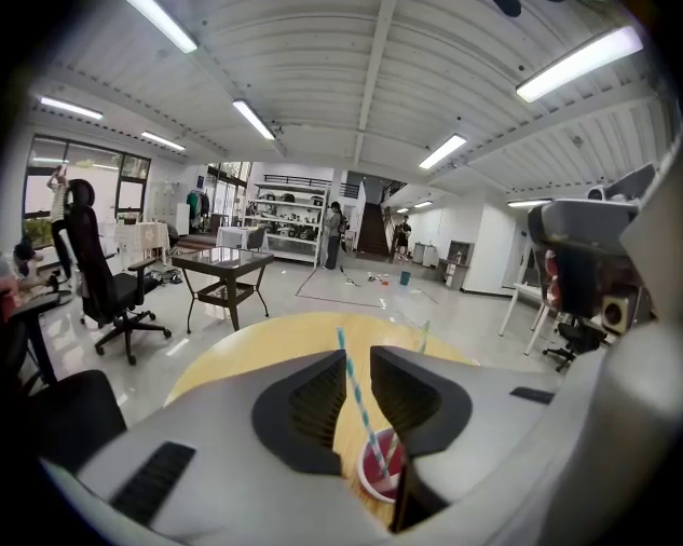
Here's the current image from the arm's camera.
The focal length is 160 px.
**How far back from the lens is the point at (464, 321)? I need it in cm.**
203.4 cm

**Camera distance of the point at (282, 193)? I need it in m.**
3.444 m

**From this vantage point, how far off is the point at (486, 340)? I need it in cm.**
154.8 cm

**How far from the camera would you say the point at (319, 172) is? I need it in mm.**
4408 mm

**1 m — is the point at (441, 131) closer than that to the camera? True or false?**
false

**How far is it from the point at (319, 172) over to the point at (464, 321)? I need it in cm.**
510.0 cm

